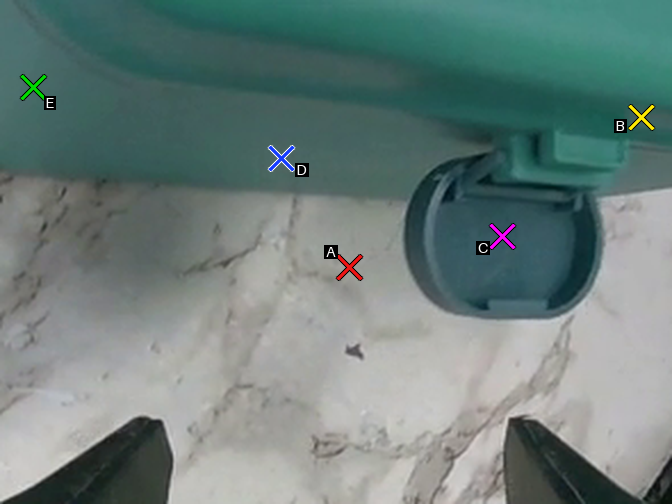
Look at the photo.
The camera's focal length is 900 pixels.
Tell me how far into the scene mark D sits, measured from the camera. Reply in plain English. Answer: The camera is 22.0 centimetres from mark D.
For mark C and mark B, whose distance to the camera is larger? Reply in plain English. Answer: It would be mark C.
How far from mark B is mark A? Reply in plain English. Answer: Around 14.5 centimetres.
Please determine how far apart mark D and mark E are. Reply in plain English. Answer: Close to 7.0 centimetres.
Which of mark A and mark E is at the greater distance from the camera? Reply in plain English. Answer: Mark A is farther.
